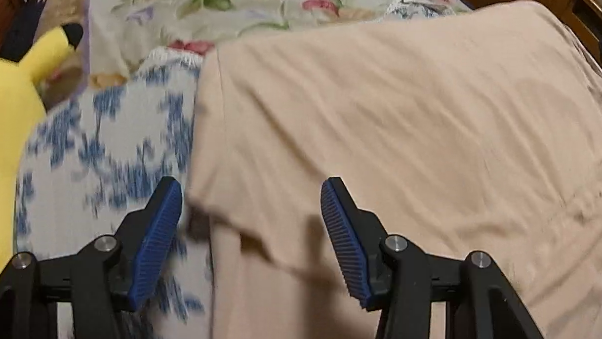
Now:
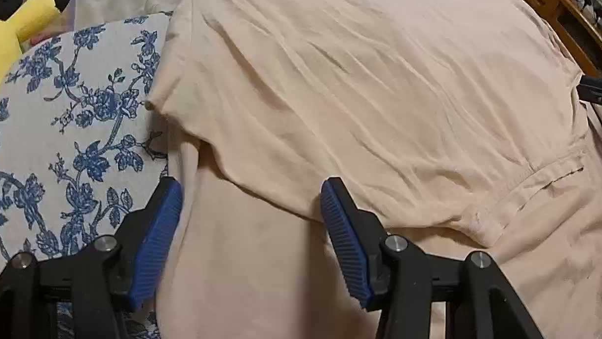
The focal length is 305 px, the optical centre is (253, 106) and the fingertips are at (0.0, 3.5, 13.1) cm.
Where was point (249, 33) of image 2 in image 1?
[285, 97]
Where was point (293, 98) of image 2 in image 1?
[335, 165]
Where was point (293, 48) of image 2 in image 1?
[333, 109]
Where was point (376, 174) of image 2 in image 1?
[418, 238]
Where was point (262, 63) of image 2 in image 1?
[303, 132]
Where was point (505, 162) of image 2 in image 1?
[539, 202]
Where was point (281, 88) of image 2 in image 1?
[322, 157]
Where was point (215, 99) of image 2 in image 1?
[255, 180]
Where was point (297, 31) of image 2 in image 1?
[334, 87]
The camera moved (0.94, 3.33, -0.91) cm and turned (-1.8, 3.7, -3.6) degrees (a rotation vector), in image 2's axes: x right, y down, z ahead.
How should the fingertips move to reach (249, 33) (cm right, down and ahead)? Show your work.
In image 1: (285, 97)
Lens distortion: small
Corrected for the turn = (285, 97) rotated by (1.8, -3.7, 3.6) degrees = (266, 89)
Shift in y = 89 - 33 = 56 px
Pixels from centre = 89 - 106 = -17 px
Depth = (focal length * move down - pixels from centre * move ahead) / shift = (305 * 3.33 - (-17) * (-0.91)) / 56 = (1015.65 - 15.47) / 56 = 1000.18 / 56 = 17.9 cm
Right of the camera = (x - centre x) * depth / focal length = (249 - 253) * 17.9 / 305 = -0.2 cm
Down from the camera = (y - centre y) * depth / focal length = (33 - 106) * 17.9 / 305 = -4.3 cm
From the fingertips = (right, down, depth) - fingertips = (-0.2, -4.3, 17.9) - (0.0, 3.5, 13.1) = (-0.2, -7.8, 4.8) cm
Between the fingers? no
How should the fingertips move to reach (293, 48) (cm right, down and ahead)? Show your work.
In image 1: (333, 109)
Lens distortion: small
Corrected for the turn = (333, 109) rotated by (1.8, -3.7, 3.6) degrees = (312, 104)
Shift in y = 104 - 48 = 56 px
Pixels from centre = 104 - 106 = -2 px
Depth = (focal length * move down - pixels from centre * move ahead) / shift = (305 * 3.33 - (-2) * (-0.91)) / 56 = (1015.65 - 1.82) / 56 = 1013.83 / 56 = 18.1 cm
Right of the camera = (x - centre x) * depth / focal length = (293 - 253) * 18.1 / 305 = 2.4 cm
Down from the camera = (y - centre y) * depth / focal length = (48 - 106) * 18.1 / 305 = -3.4 cm
From the fingertips = (right, down, depth) - fingertips = (2.4, -3.4, 18.1) - (0.0, 3.5, 13.1) = (2.4, -6.9, 5.0) cm
Between the fingers? no
